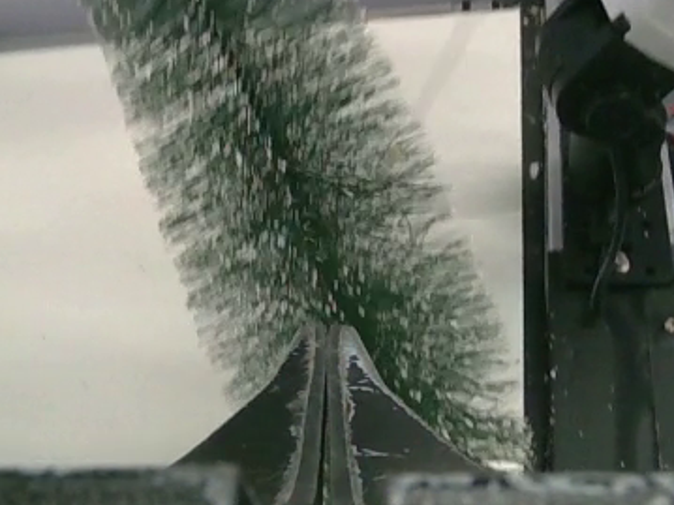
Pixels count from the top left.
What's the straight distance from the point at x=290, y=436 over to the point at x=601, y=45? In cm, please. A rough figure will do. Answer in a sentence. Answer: A straight line from the point at x=290, y=436 to the point at x=601, y=45 would be 40 centimeters long.
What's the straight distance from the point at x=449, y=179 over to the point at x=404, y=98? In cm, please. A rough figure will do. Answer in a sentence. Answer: A straight line from the point at x=449, y=179 to the point at x=404, y=98 would be 11 centimeters long.
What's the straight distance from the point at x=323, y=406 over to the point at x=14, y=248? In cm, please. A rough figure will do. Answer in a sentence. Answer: A straight line from the point at x=323, y=406 to the point at x=14, y=248 would be 61 centimeters long.
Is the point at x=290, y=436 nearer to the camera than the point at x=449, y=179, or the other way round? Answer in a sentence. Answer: Weighing the point at x=449, y=179 against the point at x=290, y=436 for camera distance, the nearer is the point at x=290, y=436.
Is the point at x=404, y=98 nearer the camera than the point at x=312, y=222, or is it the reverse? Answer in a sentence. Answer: Of the point at x=404, y=98 and the point at x=312, y=222, the shallower in depth is the point at x=312, y=222.
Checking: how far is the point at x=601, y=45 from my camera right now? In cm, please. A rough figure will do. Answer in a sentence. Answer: As far as I can tell, the point at x=601, y=45 is 43 centimeters from the camera.
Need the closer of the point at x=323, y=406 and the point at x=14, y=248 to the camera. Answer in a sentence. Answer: Of the point at x=323, y=406 and the point at x=14, y=248, the one in front from the camera's view is the point at x=323, y=406.
